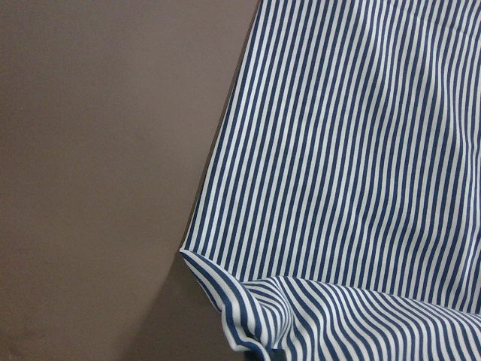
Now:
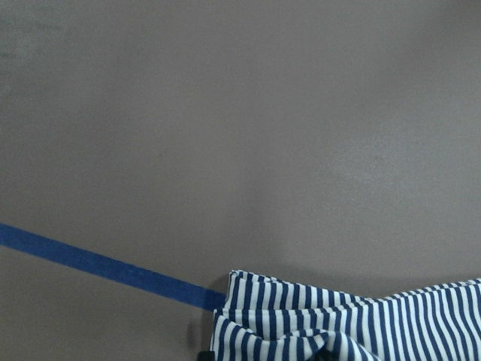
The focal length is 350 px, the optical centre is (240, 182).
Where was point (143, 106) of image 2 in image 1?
out of view
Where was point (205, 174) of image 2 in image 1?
out of view
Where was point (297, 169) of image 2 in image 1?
out of view
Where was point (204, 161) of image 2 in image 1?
out of view
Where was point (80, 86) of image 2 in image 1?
out of view
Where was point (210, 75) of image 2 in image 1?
out of view
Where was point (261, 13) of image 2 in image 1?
out of view
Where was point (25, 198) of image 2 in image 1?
out of view
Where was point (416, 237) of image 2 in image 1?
out of view
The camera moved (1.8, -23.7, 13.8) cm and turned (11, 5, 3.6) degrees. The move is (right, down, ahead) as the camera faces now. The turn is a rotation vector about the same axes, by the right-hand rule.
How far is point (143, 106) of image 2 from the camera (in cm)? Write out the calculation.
In image 1: out of view, so can't triangulate
Depth by eye ≈ 20.5 cm
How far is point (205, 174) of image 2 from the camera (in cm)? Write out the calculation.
In image 1: out of view, so can't triangulate
Depth by eye ≈ 20.0 cm
